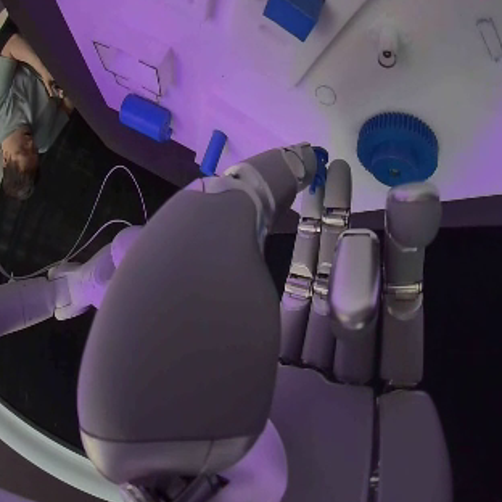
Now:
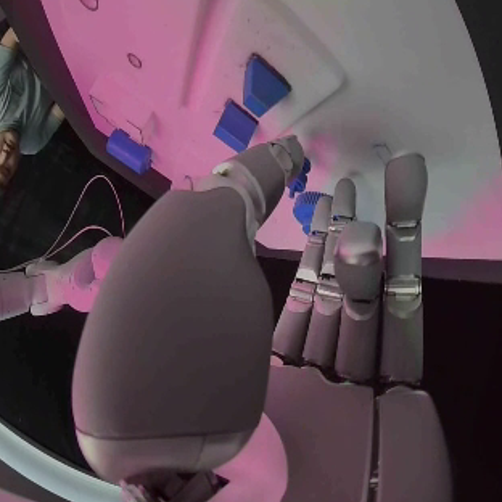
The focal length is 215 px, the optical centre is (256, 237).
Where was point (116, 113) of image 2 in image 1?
[126, 59]
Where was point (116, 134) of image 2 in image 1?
[129, 100]
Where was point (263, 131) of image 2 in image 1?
[331, 12]
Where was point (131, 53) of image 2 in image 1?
out of view
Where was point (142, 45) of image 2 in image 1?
out of view
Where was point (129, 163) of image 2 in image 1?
[146, 130]
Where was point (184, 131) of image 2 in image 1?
[212, 61]
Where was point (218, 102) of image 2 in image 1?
out of view
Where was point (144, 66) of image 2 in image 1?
out of view
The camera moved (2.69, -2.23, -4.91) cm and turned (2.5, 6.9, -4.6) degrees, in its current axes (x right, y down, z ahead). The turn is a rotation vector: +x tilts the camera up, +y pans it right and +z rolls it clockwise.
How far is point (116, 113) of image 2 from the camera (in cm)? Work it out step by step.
In image 1: (126, 59)
Lens distortion: too large to triangulate
Estimated depth ≈ 17.5 cm
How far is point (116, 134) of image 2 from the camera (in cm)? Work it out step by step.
In image 1: (129, 100)
Lens distortion: too large to triangulate
Estimated depth ≈ 24.2 cm
